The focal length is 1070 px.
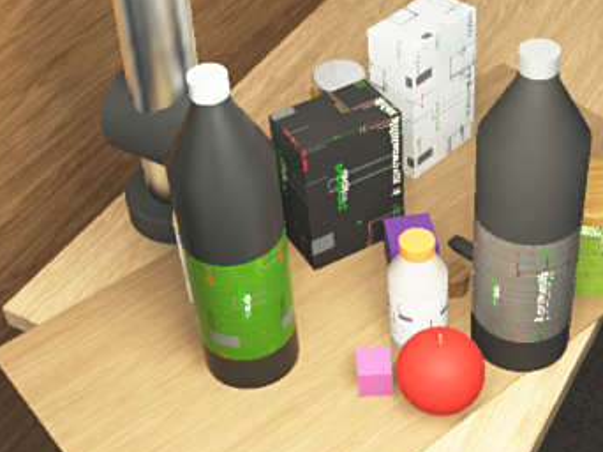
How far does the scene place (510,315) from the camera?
91.0 centimetres

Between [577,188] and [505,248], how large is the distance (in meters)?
0.08

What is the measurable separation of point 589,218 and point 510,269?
11.7 centimetres

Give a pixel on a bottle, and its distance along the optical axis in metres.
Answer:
(233, 235), 0.839 metres

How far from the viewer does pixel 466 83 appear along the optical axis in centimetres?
114.5

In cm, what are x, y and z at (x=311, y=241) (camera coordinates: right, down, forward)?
(0.9, 1.4, 104.0)

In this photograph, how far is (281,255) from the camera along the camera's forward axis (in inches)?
34.97

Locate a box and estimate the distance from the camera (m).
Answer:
(339, 170), 1.001 m

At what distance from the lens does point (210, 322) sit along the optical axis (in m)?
0.92

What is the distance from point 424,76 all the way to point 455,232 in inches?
6.35

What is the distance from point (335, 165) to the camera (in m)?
0.99

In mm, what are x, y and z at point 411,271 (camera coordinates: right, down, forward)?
(94, 38, 912)

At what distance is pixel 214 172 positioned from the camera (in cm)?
80.5

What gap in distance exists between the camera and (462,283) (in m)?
1.01

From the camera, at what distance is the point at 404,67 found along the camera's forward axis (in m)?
1.07

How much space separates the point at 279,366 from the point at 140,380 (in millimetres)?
131
